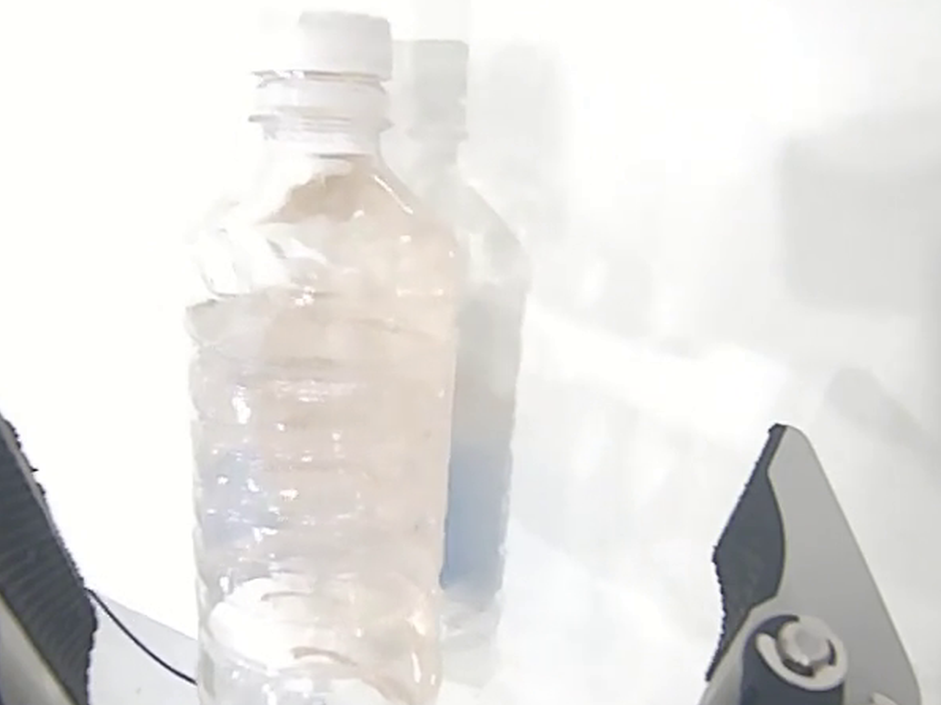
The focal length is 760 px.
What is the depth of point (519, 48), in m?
0.168
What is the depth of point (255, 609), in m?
0.177
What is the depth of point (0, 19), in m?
0.243
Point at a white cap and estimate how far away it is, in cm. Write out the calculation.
Location: (325, 41)
Edges: (271, 39), (391, 48)
Size in the image = sqrt((391 - 271)**2 + (48 - 39)**2) = 120 px
Real size ~ 2.4 cm
Depth = focal length * real size / size in the image = 760 * 2.4 / 120 = 15.2 cm
